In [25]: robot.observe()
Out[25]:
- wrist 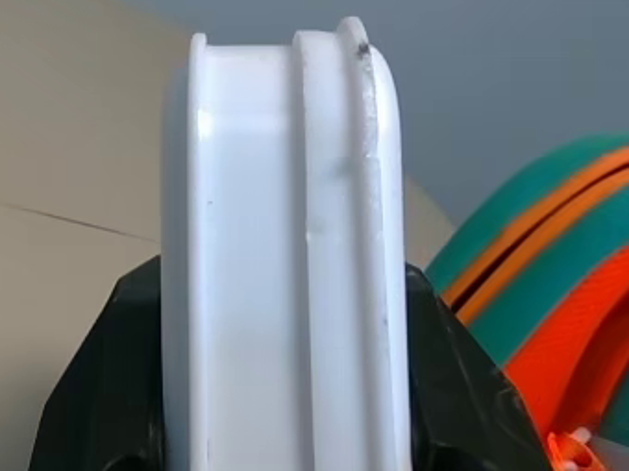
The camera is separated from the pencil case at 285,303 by 85 mm.
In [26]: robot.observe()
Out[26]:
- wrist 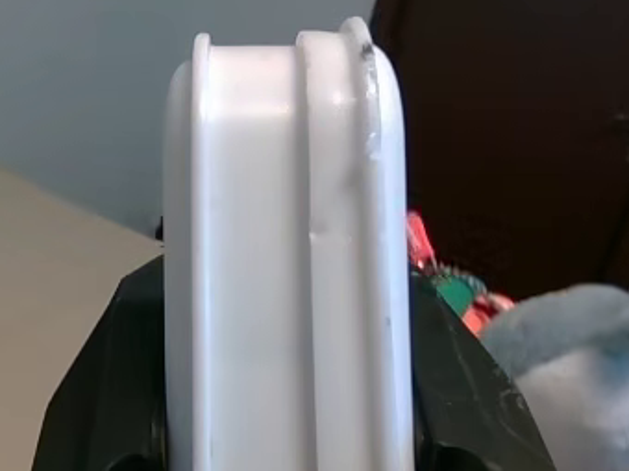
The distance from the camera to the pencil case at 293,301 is 85 mm.
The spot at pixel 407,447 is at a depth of 81 mm.
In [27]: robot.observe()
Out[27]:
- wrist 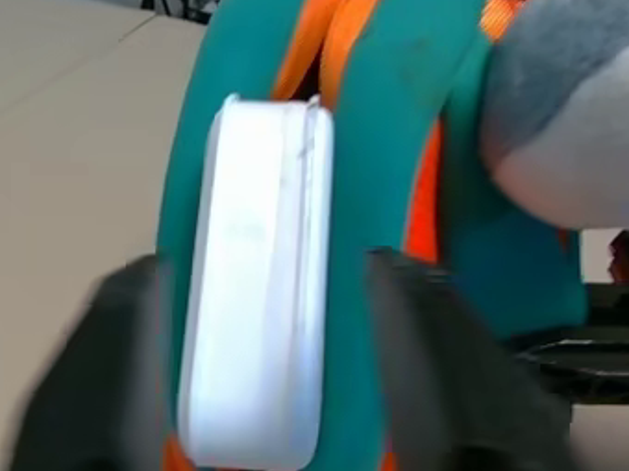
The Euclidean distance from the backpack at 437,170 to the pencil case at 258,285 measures 77 mm.
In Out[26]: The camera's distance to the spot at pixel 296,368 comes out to 83 mm.
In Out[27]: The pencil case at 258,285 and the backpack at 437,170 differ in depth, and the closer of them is the pencil case.
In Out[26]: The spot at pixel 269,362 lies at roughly 83 mm from the camera.
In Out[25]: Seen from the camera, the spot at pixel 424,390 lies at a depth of 89 mm.
